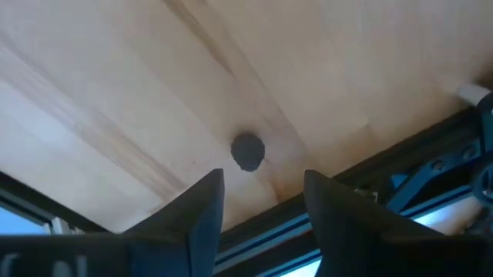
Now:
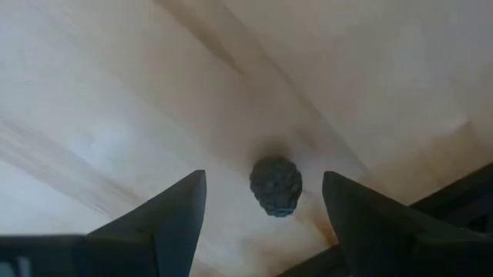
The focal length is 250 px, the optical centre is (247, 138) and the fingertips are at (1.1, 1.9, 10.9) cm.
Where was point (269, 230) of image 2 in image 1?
[239, 187]
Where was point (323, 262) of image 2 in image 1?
[272, 214]
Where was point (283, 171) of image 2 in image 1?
[253, 143]
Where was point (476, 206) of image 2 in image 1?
[371, 175]
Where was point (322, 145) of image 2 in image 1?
[280, 129]
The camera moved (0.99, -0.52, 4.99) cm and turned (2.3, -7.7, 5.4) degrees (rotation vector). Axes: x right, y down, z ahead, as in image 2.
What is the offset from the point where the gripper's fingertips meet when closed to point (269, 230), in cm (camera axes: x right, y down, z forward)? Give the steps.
Same point in image 1: (239, 187)
Lens distortion: small
Corrected for the turn = (239, 187) rotated by (-2.3, 7.7, -5.4) degrees = (278, 197)
Disparity in y = 197 − 230 = -33 px
Pixels from centre = 197 − 138 = 59 px
Depth = (focal length × move down − pixels from centre × move ahead) ÷ disparity = (250 × (-0.52) − 59 × 4.99) ÷ (-33) = (-130 − 294.41) ÷ (-33) = -424.41 ÷ (-33) = 12.9 cm
Right of the camera = (x − centre x) × depth ÷ focal length = (269 − 247) × 12.9 ÷ 250 = 1.1 cm
Down from the camera = (y − centre y) × depth ÷ focal length = (230 − 138) × 12.9 ÷ 250 = 4.7 cm
From the fingertips = (right, down, depth) − fingertips = (1.1, 4.7, 12.9) − (1.1, 1.9, 10.9) = (0.0, 2.8, 2.0) cm
Between the fingers? no
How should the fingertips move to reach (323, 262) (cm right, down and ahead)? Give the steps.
Same point in image 1: (272, 214)
Lens distortion: small
Corrected for the turn = (272, 214) rotated by (-2.3, 7.7, -5.4) degrees = (315, 223)
Disparity in y = 223 − 262 = -39 px
Pixels from centre = 223 − 138 = 85 px
Depth = (focal length × move down − pixels from centre × move ahead) ÷ disparity = (250 × (-0.52) − 85 × 4.99) ÷ (-39) = (-130 − 424.15) ÷ (-39) = -554.15 ÷ (-39) = 14.2 cm
Right of the camera = (x − centre x) × depth ÷ focal length = (323 − 247) × 14.2 ÷ 250 = 4.3 cm
Down from the camera = (y − centre y) × depth ÷ focal length = (262 − 138) × 14.2 ÷ 250 = 7.0 cm
From the fingertips = (right, down, depth) − fingertips = (4.3, 7.0, 14.2) − (1.1, 1.9, 10.9) = (3.2, 5.1, 3.3) cm
Between the fingers? no
